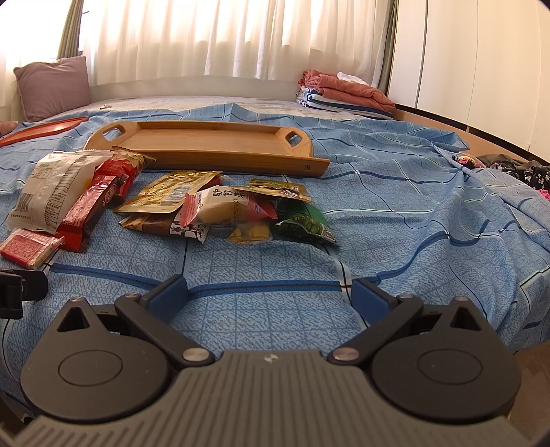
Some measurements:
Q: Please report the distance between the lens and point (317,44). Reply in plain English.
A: Roughly 58.9 in.
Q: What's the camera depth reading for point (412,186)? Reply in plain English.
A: Maybe 14.4 in.
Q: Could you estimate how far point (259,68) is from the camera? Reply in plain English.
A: It's roughly 58.5 in from the lens.
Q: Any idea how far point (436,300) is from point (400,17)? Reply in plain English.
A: ~75.0 in
